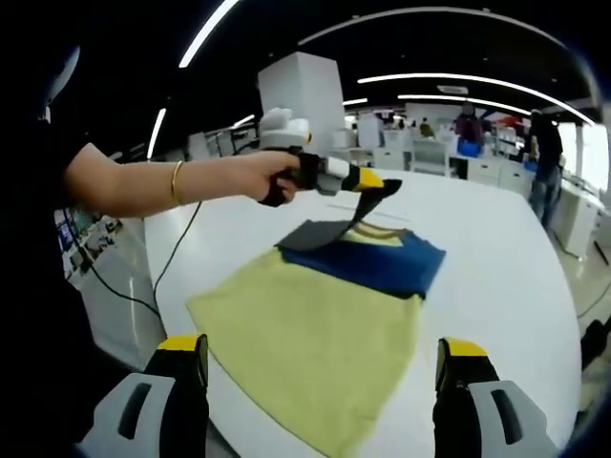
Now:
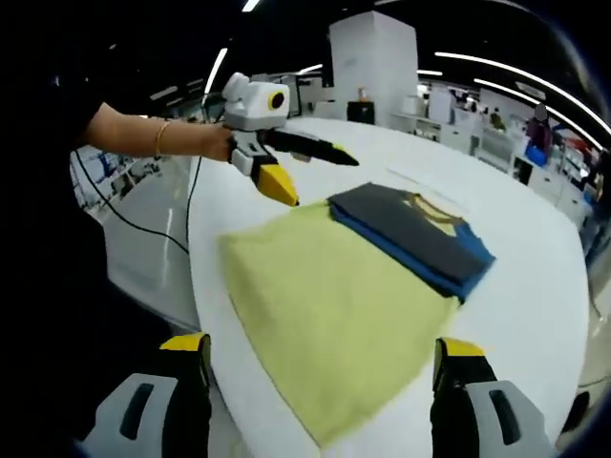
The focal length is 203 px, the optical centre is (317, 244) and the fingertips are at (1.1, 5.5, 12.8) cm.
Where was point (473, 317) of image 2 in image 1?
[437, 309]
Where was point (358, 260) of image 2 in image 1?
[318, 290]
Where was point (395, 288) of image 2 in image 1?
[358, 306]
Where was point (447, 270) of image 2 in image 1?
[402, 277]
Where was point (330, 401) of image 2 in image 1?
[334, 420]
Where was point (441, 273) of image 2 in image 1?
[397, 281]
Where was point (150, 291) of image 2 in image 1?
[132, 355]
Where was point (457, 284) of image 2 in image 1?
[415, 286]
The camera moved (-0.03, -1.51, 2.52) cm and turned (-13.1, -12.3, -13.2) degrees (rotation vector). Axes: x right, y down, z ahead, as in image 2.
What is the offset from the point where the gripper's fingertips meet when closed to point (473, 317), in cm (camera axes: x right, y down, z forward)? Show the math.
In image 1: (437, 309)
Lens distortion: too large to triangulate
Depth by eye ≈ 19.8 cm
Right of the camera ≈ 20.7 cm
Down from the camera ≈ 9.6 cm
Offset = (right, down, depth) − fingertips = (20.7, 9.6, 19.8) − (1.1, 5.5, 12.8) = (19.6, 4.1, 7.0) cm
Between the fingers? no
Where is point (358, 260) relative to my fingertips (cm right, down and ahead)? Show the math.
In image 1: (318, 290)
Lens distortion: too large to triangulate
Depth by eye ≈ 29.5 cm
Right of the camera ≈ 6.1 cm
Down from the camera ≈ 2.2 cm
Offset = (right, down, depth) − fingertips = (6.1, 2.2, 29.5) − (1.1, 5.5, 12.8) = (5.0, -3.3, 16.7) cm
Between the fingers? no
